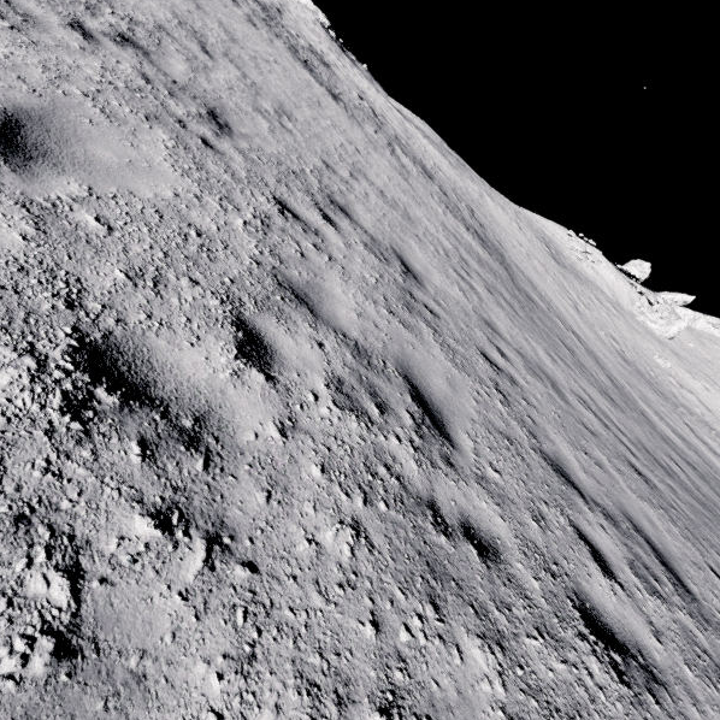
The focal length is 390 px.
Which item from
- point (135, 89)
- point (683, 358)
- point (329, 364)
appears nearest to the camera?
point (329, 364)

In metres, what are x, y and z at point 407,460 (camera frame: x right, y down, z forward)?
(0.39, 0.83, 3.18)

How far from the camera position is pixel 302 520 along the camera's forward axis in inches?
85.1

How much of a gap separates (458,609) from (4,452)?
2.52m

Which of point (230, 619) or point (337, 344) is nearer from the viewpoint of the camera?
point (230, 619)

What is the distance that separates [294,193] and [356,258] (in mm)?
1553

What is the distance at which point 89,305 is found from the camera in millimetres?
2280

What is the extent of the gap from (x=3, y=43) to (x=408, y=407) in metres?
5.33

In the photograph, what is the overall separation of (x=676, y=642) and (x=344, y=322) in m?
4.60

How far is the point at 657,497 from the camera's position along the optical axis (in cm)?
731

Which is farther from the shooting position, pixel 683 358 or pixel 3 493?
pixel 683 358

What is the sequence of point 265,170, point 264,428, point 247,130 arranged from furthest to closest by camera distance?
point 247,130
point 265,170
point 264,428

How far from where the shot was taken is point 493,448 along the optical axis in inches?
169

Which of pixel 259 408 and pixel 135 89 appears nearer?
pixel 259 408

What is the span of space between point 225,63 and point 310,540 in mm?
11048

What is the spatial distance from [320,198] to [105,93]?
11.3 ft

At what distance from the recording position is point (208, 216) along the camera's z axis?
3937mm

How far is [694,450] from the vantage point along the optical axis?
1754 cm

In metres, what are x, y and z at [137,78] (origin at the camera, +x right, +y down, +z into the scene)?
(-3.11, -3.94, 5.33)

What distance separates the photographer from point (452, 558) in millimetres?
2707

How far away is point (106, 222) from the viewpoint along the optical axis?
289 centimetres

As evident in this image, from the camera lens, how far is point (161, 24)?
25.9 ft

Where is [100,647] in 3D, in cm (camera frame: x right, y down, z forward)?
(-89, 98, 131)
